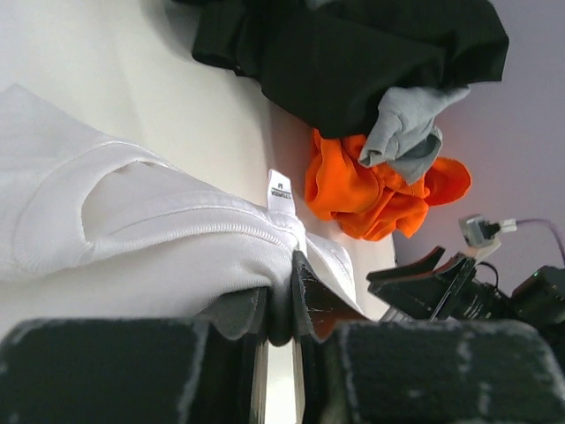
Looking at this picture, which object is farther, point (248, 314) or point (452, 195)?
point (452, 195)

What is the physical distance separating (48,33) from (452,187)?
1.975ft

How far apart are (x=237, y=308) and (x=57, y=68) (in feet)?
1.035

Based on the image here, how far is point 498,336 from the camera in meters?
0.034

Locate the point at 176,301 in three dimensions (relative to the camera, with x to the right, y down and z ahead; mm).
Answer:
(-32, 25, 99)

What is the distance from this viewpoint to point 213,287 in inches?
3.84

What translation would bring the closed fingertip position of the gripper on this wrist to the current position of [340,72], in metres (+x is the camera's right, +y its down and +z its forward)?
(0.063, -0.177, 0.237)

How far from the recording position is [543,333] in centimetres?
40.1

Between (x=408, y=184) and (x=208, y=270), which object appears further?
(x=408, y=184)

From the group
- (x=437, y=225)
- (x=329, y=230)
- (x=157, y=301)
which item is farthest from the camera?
(x=437, y=225)

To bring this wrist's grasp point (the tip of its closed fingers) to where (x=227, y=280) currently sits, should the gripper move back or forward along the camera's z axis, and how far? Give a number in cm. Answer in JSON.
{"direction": "back", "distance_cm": 5.1}

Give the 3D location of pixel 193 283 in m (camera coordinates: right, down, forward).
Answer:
(-0.026, 0.020, 0.099)

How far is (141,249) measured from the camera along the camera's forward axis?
0.352 ft

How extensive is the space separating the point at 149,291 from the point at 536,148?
724 mm

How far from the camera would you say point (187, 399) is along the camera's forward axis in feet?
0.099

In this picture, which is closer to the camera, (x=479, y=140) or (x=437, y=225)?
(x=479, y=140)

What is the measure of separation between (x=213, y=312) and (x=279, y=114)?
46.1cm

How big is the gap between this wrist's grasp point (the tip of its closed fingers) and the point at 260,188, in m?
0.333

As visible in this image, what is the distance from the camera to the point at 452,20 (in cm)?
39.2

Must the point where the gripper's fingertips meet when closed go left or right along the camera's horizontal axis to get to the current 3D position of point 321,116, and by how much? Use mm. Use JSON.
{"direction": "right", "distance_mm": 47}

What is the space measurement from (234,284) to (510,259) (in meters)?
0.772

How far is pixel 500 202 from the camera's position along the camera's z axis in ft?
2.217

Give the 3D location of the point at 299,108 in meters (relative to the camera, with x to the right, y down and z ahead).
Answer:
(0.018, -0.135, 0.435)

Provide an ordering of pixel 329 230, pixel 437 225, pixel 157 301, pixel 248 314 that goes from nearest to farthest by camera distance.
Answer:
1. pixel 248 314
2. pixel 157 301
3. pixel 329 230
4. pixel 437 225

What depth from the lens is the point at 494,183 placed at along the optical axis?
0.672 m

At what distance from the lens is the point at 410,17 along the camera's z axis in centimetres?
38.3

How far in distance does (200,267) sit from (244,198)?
35.2 cm
